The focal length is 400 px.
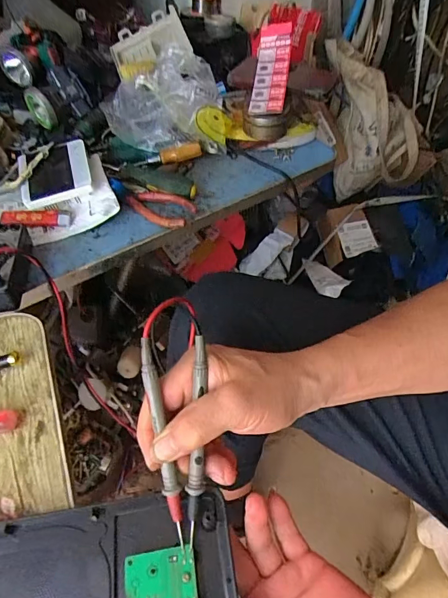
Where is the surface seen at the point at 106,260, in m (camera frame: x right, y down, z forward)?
(-0.141, -0.046, 0.487)

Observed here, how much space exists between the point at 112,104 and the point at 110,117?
0.086 ft

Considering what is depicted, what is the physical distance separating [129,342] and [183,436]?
54.5 cm

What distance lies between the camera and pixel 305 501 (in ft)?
2.477

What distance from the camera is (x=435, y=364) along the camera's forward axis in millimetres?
322

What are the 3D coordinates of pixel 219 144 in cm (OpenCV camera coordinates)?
(-0.6, -23.5, 61.8)

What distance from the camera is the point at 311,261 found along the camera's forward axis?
3.041 feet

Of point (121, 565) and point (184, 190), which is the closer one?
point (121, 565)

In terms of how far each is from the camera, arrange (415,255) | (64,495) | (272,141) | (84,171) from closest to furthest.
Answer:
1. (64,495)
2. (84,171)
3. (272,141)
4. (415,255)

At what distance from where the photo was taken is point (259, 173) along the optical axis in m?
0.601

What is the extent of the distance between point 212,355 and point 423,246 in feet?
2.923

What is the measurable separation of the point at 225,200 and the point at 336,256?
439mm

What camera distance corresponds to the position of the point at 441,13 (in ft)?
3.203

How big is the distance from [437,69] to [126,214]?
0.977 m

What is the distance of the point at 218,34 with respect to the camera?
0.734 metres

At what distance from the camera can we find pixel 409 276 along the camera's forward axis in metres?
0.963

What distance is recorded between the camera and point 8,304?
420 millimetres

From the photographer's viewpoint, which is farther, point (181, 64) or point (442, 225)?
point (442, 225)

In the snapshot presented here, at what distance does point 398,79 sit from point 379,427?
1.088 m

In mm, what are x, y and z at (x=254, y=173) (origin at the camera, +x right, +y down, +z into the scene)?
(46, -186, 600)

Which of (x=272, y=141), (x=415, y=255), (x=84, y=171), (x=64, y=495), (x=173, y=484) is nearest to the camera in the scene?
(x=173, y=484)

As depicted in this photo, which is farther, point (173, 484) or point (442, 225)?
point (442, 225)

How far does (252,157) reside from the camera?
24.90 inches
